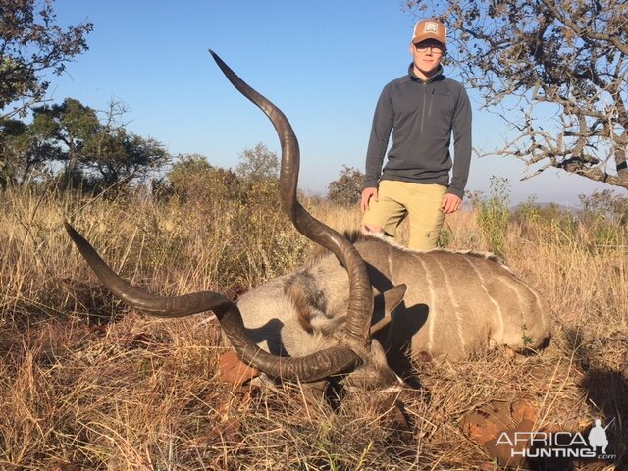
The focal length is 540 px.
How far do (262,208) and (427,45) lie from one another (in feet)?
9.13

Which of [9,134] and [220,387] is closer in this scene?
[220,387]

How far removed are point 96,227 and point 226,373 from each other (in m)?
2.80

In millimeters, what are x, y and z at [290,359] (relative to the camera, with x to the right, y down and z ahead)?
(-112, 603, 2617)

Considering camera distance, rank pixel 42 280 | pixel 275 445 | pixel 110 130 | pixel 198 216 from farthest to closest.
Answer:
1. pixel 110 130
2. pixel 198 216
3. pixel 42 280
4. pixel 275 445

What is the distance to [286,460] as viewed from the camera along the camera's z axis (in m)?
2.09

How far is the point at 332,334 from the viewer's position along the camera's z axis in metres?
2.92

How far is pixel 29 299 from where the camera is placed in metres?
3.74

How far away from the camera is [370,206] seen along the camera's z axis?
471cm

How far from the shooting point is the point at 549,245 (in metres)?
6.36

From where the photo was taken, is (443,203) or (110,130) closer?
(443,203)

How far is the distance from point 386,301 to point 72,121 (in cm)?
1530

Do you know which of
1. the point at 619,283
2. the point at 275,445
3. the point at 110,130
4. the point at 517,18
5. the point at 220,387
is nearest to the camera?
the point at 275,445

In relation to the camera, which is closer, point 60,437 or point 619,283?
point 60,437

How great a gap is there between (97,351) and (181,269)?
1.79 m

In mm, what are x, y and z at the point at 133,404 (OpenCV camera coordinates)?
(-878, 825, 2627)

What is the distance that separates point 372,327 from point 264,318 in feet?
2.07

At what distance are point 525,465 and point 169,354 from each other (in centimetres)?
201

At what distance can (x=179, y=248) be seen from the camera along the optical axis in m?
5.29

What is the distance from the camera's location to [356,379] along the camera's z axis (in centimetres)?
275

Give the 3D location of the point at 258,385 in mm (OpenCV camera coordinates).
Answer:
(-287, 776, 2793)

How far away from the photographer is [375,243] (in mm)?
3914

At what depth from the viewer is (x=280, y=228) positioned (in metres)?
5.96
